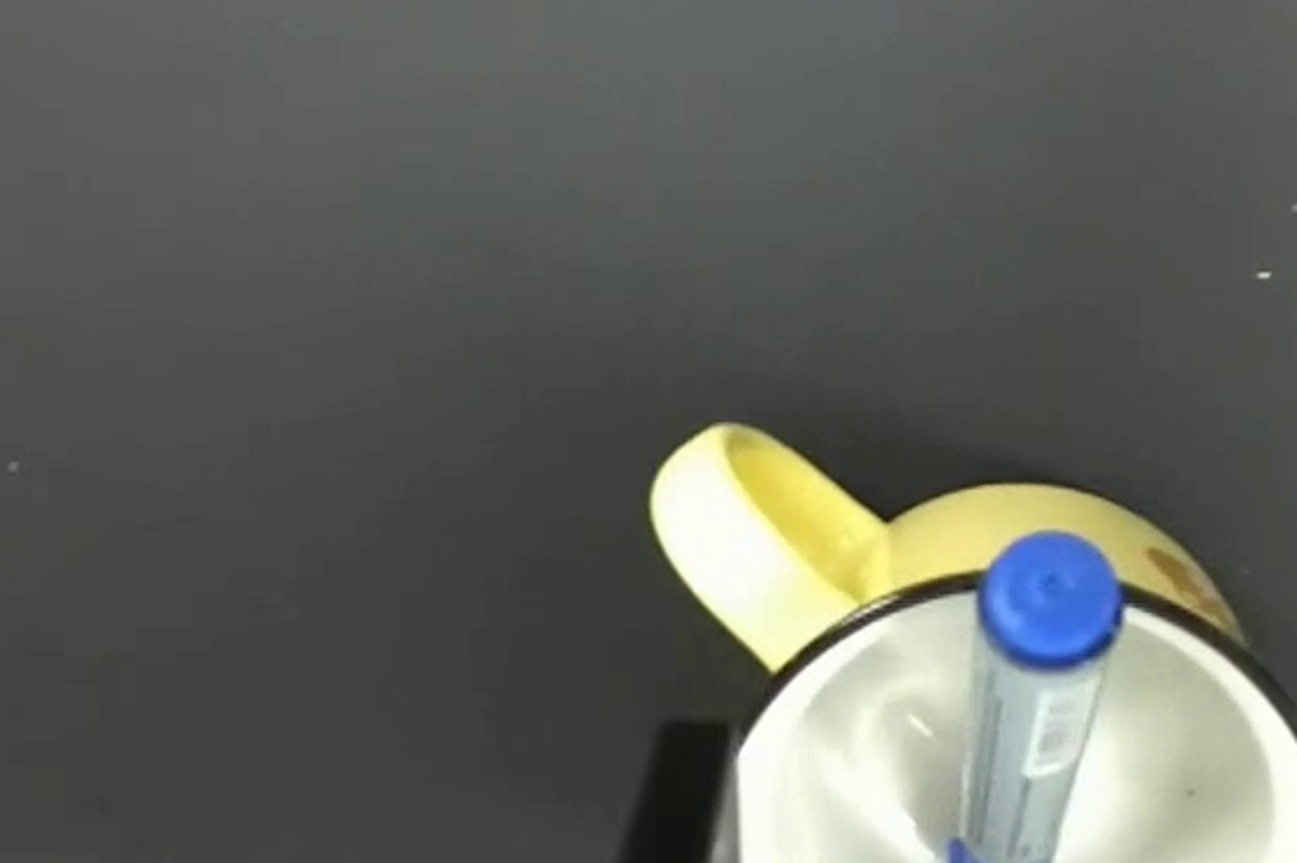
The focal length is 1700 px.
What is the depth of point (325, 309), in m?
0.321
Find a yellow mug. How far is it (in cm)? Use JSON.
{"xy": [780, 553], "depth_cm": 25.3}
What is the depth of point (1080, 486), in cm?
31.9
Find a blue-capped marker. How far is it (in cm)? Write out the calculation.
Location: (1049, 604)
Endpoints: (971, 710), (1084, 743)
Size in the image = √((1084 - 971)² + (743 - 710)²) = 118 px
Real size ≈ 1.6 cm
Distance from the camera = focal length · real size / size in the image = 1700 · 1.6 / 118 = 23.1 cm
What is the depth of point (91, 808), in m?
0.354
